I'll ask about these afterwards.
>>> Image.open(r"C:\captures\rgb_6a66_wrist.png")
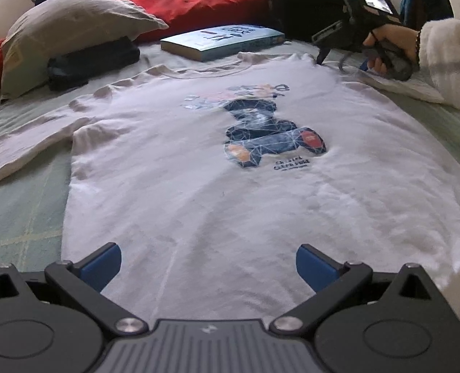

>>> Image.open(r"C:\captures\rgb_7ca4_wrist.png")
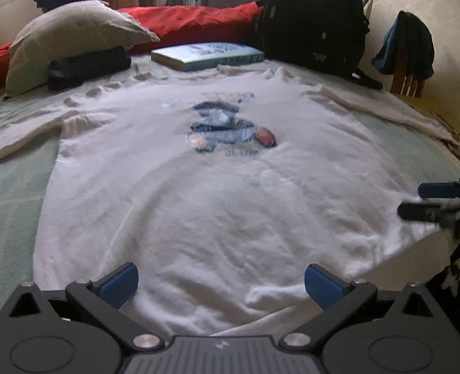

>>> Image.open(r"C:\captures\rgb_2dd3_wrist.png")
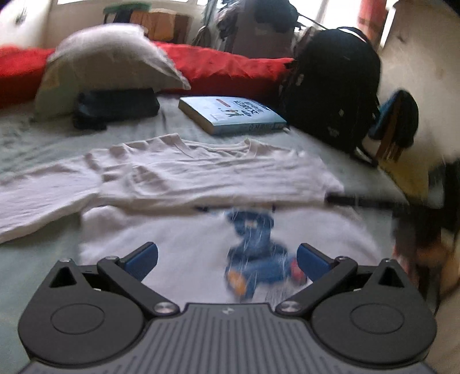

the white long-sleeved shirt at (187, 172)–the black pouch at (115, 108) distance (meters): 0.27
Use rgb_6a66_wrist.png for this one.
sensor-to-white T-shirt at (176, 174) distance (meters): 0.22
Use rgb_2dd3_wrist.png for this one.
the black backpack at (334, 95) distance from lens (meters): 0.58
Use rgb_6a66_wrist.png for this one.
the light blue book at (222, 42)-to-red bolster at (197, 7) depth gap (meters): 0.16
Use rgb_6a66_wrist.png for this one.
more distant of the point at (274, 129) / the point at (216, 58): point at (216, 58)
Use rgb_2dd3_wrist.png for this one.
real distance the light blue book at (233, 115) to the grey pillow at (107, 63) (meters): 0.37
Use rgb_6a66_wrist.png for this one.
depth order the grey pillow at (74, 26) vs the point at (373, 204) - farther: grey pillow at (74, 26)
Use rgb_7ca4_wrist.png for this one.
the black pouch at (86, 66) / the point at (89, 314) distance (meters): 0.61
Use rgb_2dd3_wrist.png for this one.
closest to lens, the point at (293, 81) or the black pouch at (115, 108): black pouch at (115, 108)
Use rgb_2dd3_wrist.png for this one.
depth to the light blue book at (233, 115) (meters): 0.52
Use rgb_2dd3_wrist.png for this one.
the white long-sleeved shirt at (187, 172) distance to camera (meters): 0.31
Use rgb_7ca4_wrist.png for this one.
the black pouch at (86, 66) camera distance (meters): 0.49
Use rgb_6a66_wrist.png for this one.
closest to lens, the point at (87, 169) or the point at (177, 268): point at (177, 268)
